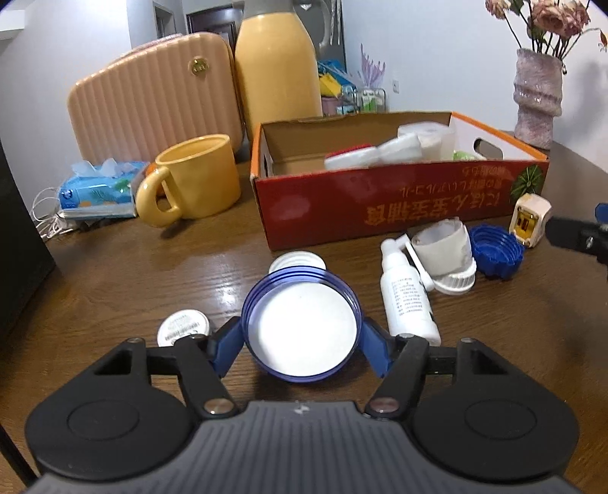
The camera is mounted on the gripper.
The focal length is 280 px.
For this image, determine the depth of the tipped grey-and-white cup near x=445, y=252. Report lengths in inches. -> Approximately 7.1 inches
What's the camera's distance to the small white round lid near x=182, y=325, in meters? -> Approximately 0.182 meters
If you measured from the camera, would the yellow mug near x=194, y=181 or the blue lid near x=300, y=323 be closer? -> The blue lid
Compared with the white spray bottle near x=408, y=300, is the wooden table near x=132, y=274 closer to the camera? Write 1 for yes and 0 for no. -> 0
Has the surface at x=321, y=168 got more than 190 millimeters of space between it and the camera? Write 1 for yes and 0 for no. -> 1
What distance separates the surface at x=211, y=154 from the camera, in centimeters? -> Approximately 28.4 centimeters
